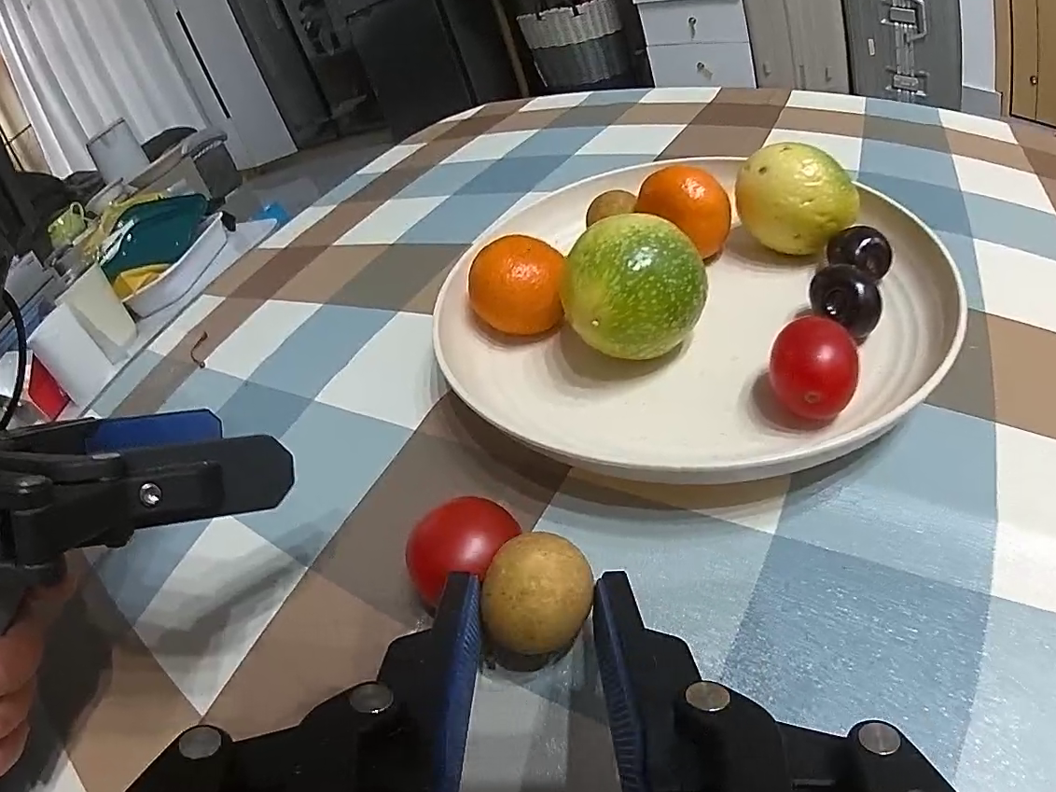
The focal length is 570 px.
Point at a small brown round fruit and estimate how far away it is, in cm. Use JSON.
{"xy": [535, 590], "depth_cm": 11.8}
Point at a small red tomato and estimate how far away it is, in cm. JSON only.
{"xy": [815, 358], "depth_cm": 14.5}
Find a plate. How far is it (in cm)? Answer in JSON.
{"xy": [696, 413], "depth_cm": 17.7}
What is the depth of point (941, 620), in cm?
11.4
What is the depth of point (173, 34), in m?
2.216
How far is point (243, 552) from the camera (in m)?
0.194
